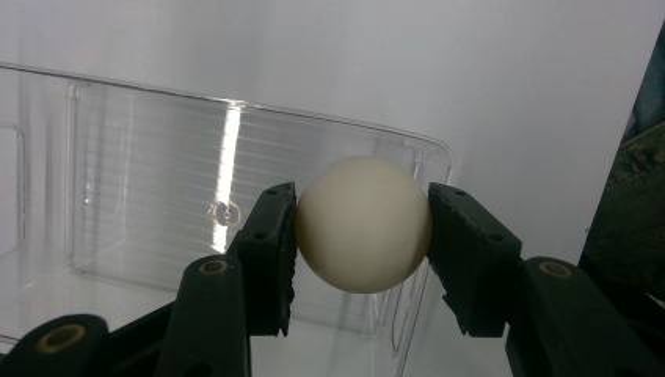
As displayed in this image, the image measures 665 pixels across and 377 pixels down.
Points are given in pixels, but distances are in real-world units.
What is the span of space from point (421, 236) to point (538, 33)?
0.207m

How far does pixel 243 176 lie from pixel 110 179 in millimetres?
106

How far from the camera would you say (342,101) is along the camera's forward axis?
235 mm

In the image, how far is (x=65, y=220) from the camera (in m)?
0.272

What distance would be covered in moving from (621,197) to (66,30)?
1.643 ft

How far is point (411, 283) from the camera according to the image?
260 mm

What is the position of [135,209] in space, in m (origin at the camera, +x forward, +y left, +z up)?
(0.263, 0.153, -0.016)

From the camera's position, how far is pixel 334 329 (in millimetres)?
270

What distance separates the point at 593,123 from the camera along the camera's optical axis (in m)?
0.224

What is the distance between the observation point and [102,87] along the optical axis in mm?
246

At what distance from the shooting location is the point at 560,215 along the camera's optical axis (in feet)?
0.776

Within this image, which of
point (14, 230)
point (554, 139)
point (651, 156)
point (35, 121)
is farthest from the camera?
point (651, 156)

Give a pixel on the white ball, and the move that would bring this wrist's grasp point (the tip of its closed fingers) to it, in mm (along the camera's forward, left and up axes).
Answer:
(363, 225), offset (-35, 3, -1)

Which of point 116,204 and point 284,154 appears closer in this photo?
point 284,154

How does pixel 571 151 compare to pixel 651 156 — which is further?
pixel 651 156

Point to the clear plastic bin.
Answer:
(149, 195)

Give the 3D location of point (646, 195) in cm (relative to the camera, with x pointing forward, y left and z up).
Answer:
(33.3, -31.0, -0.7)

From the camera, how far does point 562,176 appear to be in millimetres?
232

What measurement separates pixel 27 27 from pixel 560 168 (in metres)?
0.387
